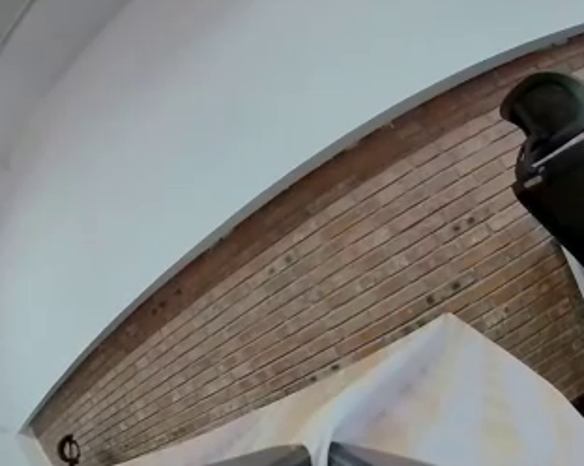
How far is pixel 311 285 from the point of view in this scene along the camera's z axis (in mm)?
1088

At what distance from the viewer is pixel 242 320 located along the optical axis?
3.818 feet

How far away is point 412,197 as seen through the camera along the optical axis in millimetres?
1014

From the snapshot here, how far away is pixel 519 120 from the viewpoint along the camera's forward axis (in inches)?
25.56

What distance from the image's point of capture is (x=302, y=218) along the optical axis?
113.2cm

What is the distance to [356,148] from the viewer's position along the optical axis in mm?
1100

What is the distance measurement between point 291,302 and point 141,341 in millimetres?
876

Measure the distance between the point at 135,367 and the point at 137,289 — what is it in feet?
1.707

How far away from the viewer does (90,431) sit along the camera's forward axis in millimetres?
1465

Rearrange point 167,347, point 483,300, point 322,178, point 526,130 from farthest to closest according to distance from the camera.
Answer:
1. point 167,347
2. point 322,178
3. point 483,300
4. point 526,130

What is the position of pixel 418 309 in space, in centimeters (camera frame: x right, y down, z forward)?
(46.7, 26.9, 95.2)

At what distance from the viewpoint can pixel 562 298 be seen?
784 millimetres

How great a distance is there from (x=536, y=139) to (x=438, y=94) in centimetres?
50.8

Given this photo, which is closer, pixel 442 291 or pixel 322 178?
pixel 442 291

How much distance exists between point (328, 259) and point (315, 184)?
29.9cm

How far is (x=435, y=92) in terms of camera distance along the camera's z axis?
961 millimetres

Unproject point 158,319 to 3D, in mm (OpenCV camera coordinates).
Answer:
(-677, 402, 1311)

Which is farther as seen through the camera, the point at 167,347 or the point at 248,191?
the point at 167,347

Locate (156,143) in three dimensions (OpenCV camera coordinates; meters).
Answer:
(-0.596, -0.414, 1.237)

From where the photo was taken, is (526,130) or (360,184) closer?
(526,130)

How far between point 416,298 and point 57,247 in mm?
1878

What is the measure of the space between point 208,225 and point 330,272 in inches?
19.83

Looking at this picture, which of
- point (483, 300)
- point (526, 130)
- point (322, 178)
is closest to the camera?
point (526, 130)
